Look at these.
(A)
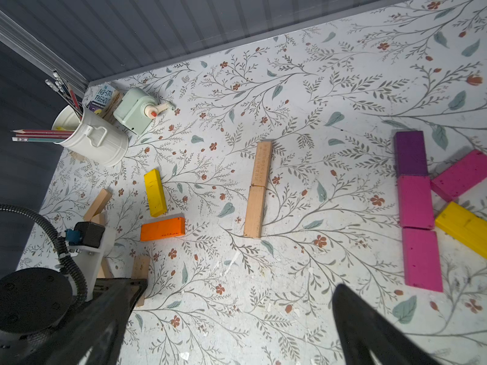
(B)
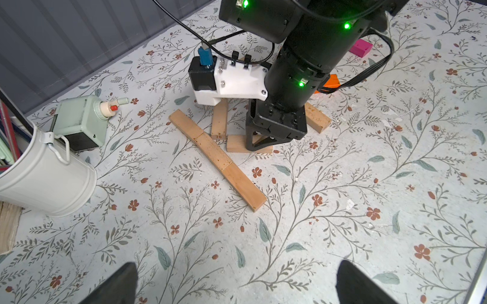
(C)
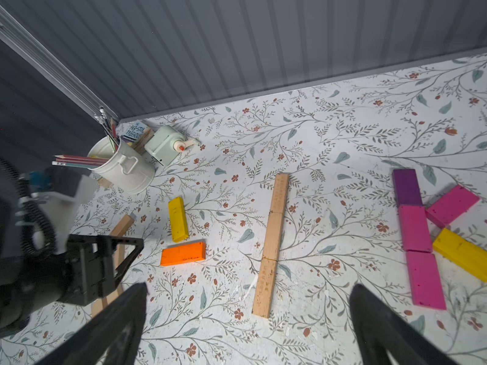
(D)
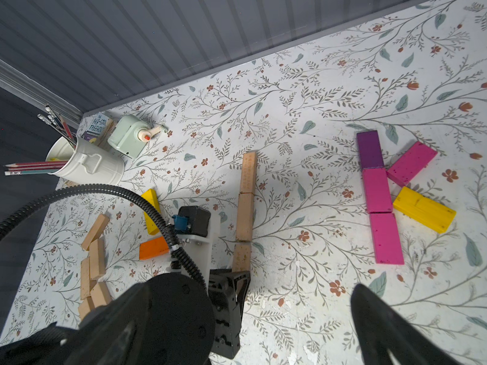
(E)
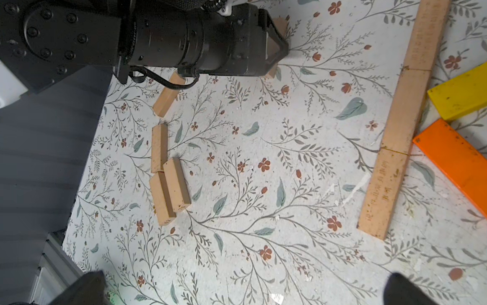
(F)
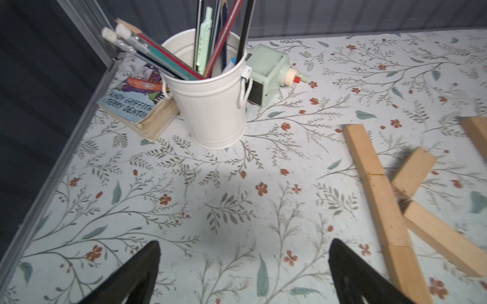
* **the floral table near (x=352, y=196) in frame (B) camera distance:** 29.3 cm
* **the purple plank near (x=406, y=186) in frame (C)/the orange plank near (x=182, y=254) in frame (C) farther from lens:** the orange plank
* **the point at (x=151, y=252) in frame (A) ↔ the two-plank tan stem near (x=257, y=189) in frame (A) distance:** 22.9 cm
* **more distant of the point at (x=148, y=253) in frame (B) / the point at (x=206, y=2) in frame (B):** the point at (x=206, y=2) in frame (B)
